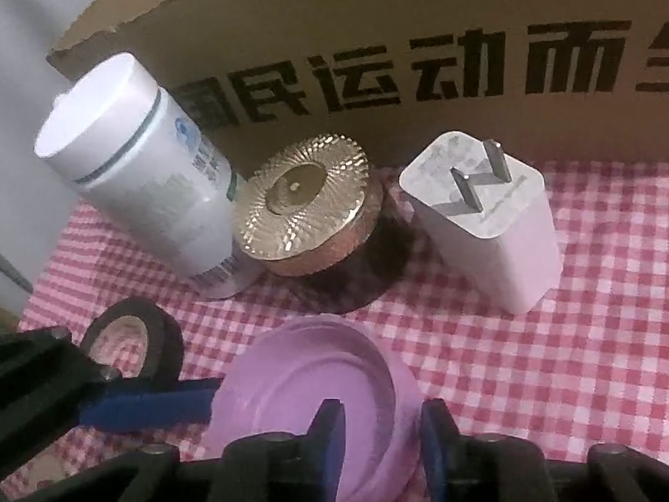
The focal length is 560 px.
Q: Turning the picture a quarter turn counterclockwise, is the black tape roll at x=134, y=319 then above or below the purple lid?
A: below
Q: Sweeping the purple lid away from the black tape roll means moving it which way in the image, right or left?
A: right
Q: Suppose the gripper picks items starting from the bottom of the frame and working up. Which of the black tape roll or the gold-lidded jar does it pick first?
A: the black tape roll
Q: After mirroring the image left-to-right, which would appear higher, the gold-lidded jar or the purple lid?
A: the gold-lidded jar
